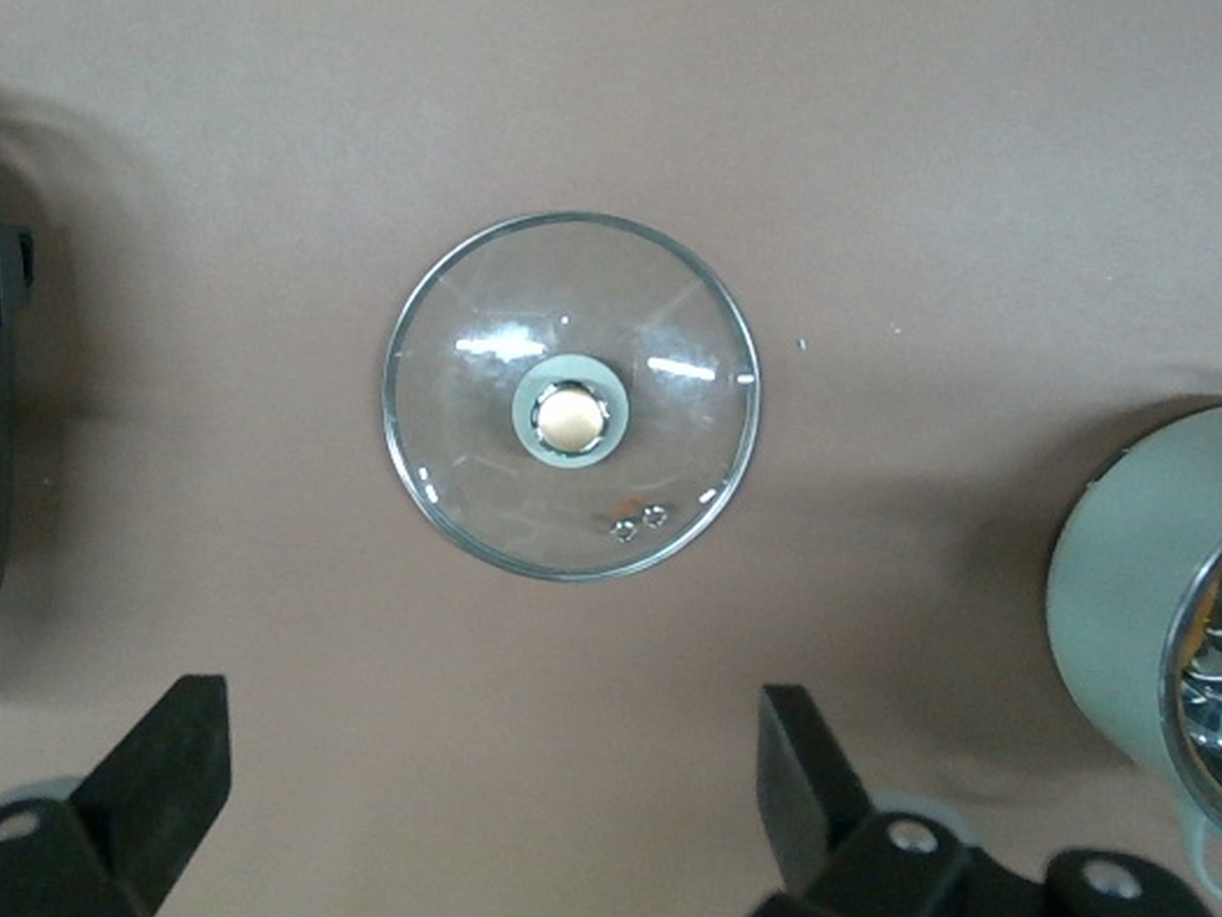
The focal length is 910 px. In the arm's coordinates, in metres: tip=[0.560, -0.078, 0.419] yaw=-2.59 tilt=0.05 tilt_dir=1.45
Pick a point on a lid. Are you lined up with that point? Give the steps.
Lid: at (571, 396)
Where the gripper would land: (552, 422)
Error right in the image ~ 0.011 m
Error up in the image ~ 0.014 m
Image right, in the arm's axes = (cos(yaw), sin(yaw)) = (cos(-2.59), sin(-2.59)) = (-0.852, -0.524)
Image up, in the arm's axes = (-sin(yaw), cos(yaw)) = (0.524, -0.852)
Move = error right * image right + error up * image up = 0.011 * (-0.852, -0.524) + 0.014 * (0.524, -0.852) = (-0.002, -0.018) m
Target = tip + move = (0.560, -0.078) + (-0.002, -0.018) = (0.558, -0.096) m
Length of the move = sqrt((-0.002)**2 + (-0.018)**2) = 0.018 m
Lined up (within 0.02 m)? 0.018 < 0.02, so yes
